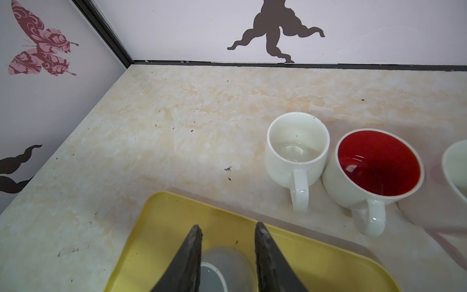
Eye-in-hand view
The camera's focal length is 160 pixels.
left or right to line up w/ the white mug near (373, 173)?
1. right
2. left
1

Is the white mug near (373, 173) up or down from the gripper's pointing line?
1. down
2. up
1

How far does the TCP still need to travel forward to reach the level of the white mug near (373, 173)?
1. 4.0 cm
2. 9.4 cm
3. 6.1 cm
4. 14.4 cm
4

